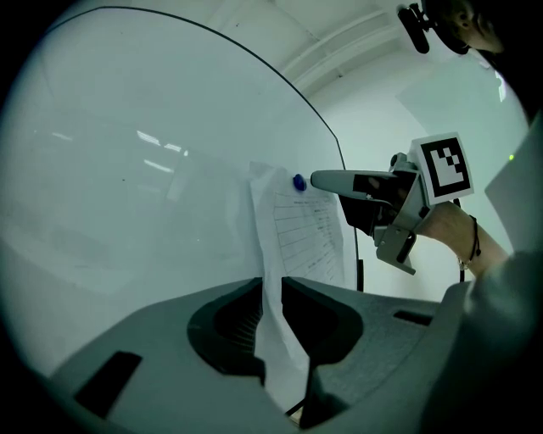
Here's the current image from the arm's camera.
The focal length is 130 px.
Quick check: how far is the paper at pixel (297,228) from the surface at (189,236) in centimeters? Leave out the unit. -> 13.0
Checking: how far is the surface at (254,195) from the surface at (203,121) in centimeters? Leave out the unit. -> 10.0
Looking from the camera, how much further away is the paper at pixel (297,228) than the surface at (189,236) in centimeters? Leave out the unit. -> 8.7
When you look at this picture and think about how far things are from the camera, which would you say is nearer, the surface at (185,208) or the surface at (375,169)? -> surface at (185,208)
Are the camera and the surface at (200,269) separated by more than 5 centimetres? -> yes
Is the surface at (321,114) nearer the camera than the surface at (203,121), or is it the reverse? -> surface at (203,121)
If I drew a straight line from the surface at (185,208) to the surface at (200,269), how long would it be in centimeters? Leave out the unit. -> 4.8
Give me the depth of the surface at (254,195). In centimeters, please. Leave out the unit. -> 13.6
